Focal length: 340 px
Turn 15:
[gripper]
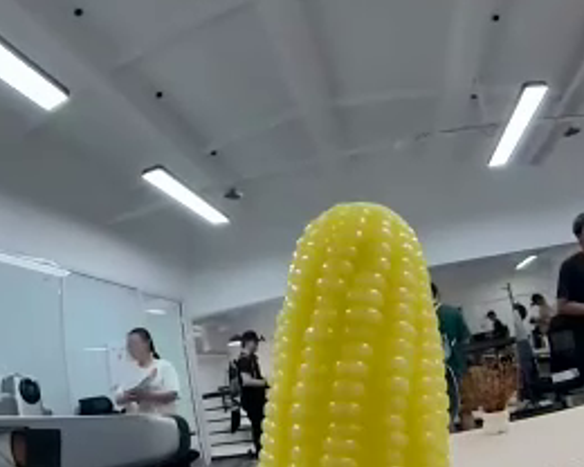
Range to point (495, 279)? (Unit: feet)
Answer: 14.9 ft from the camera.
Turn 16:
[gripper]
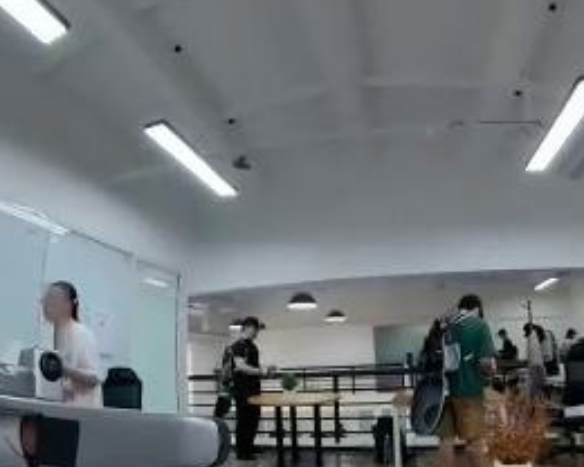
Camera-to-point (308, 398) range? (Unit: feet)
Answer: About 10.0 ft from the camera.
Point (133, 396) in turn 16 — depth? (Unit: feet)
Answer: 9.8 ft from the camera.
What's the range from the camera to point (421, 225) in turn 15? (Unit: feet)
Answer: Somewhere near 14.4 ft.
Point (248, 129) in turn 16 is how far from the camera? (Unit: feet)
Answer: Its depth is about 13.1 ft.
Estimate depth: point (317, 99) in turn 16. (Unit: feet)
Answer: 11.6 ft from the camera.
